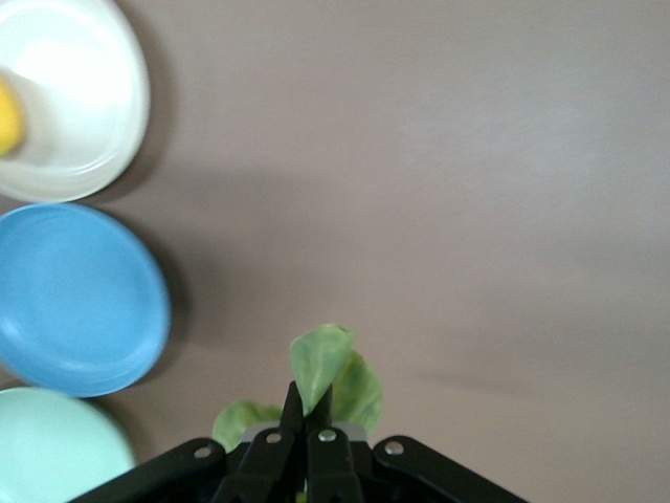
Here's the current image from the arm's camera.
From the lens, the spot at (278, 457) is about 11 cm away.
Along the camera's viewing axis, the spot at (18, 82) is 36 cm out.
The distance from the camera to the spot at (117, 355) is 42 cm.
